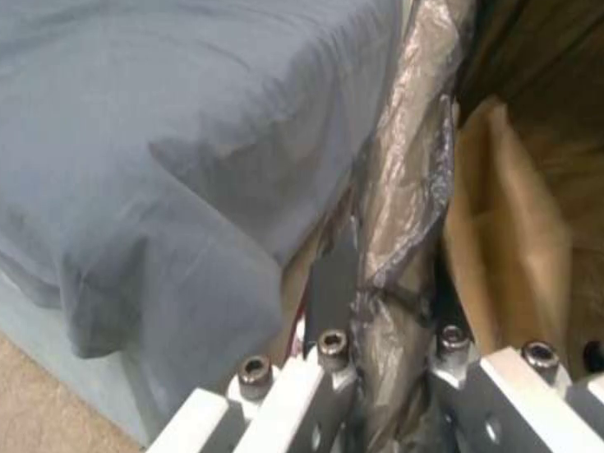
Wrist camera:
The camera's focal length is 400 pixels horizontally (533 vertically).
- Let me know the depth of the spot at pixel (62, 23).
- 53.6 cm
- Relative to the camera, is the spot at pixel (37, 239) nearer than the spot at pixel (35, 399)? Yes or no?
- Yes
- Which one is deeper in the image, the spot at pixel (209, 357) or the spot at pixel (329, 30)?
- The spot at pixel (329, 30)
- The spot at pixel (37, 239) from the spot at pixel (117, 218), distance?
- 5.7 cm
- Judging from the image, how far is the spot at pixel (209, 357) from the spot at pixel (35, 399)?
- 31.5 cm
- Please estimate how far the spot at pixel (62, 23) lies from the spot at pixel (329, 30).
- 34.0 cm
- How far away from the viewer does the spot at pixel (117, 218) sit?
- 31.3 cm
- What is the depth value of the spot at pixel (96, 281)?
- 31.0 cm
